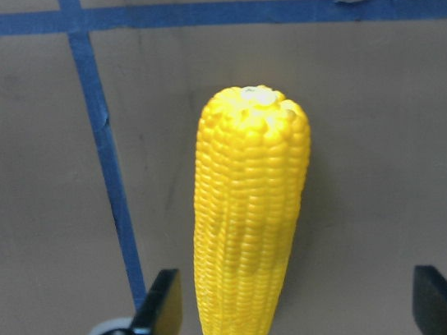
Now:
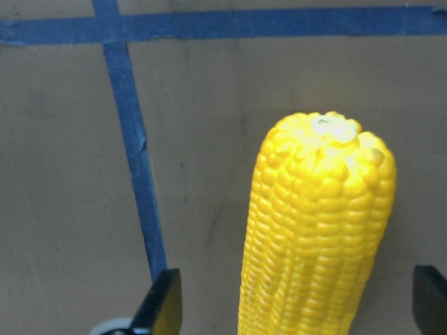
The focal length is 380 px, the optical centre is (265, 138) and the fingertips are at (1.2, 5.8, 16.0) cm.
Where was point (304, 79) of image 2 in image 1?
[238, 59]
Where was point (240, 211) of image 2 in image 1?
[191, 175]
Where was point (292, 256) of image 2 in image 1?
[229, 197]
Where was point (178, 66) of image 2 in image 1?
[133, 51]
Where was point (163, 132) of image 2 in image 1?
[123, 109]
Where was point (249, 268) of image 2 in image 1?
[198, 216]
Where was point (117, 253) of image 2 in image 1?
[88, 220]
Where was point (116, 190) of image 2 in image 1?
[84, 162]
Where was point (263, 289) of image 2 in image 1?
[209, 231]
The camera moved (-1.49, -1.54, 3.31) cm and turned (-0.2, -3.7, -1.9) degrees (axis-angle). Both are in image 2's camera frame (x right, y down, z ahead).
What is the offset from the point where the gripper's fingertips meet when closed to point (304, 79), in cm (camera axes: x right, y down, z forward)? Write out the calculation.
Match in image 1: (238, 59)
Lens distortion: small
Without the rotation = (238, 59) rotated by (0.2, 3.7, 1.9) degrees = (265, 57)
Shift in x = 265 - 304 = -39 px
Pixels from centre = 265 - 265 = 0 px
Depth = (focal length × move right - pixels from centre × move ahead) / shift = (380 × (-1.49) - 0 × 3.31) / (-39) = (-566.2 - 0) / (-39) = -566.2 / (-39) = 14.5 cm
Right of the camera = (x - centre x) × depth / focal length = (304 - 265) × 14.5 / 380 = 1.5 cm
Down from the camera = (y - centre y) × depth / focal length = (79 - 138) × 14.5 / 380 = -2.3 cm
From the fingertips = (right, down, depth) - fingertips = (1.5, -2.3, 14.5) - (1.2, 5.8, 16.0) = (0.3, -8.1, -1.5) cm
Between the fingers? no
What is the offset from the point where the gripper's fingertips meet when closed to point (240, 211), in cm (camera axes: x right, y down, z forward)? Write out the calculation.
Match in image 1: (191, 175)
Lens distortion: small
Without the rotation = (191, 175) rotated by (0.2, 3.7, 1.9) degrees = (215, 171)
Shift in y = 171 - 211 = -40 px
Pixels from centre = 171 - 138 = 33 px
Depth = (focal length × move down - pixels from centre × move ahead) / shift = (380 × (-1.54) - 33 × 3.31) / (-40) = (-585.2 - 109.23) / (-40) = -694.43 / (-40) = 17.4 cm
Right of the camera = (x - centre x) × depth / focal length = (240 - 265) × 17.4 / 380 = -1.1 cm
Down from the camera = (y - centre y) × depth / focal length = (211 - 138) × 17.4 / 380 = 3.3 cm
From the fingertips = (right, down, depth) - fingertips = (-1.1, 3.3, 17.4) - (1.2, 5.8, 16.0) = (-2.3, -2.5, 1.4) cm
Between the fingers? no
